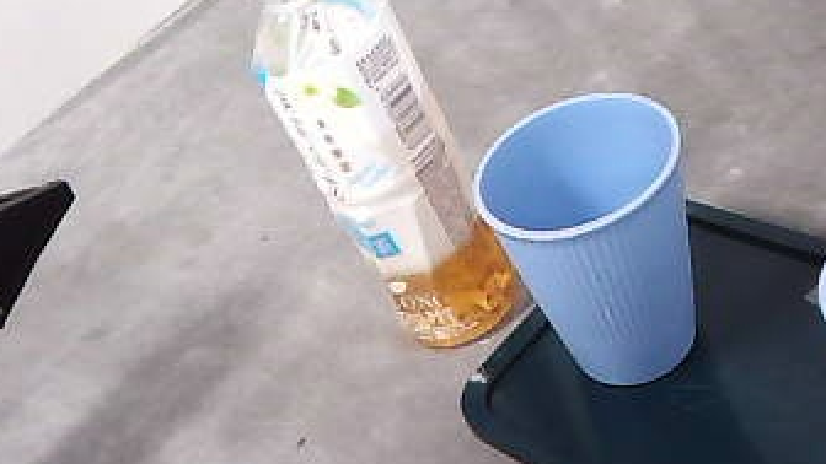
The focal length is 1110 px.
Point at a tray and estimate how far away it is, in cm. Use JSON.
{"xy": [741, 460], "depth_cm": 44.2}
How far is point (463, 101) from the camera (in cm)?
68.5
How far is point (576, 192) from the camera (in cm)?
47.6
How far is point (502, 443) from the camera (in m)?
0.490
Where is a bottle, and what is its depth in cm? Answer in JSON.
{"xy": [335, 69], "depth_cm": 45.4}
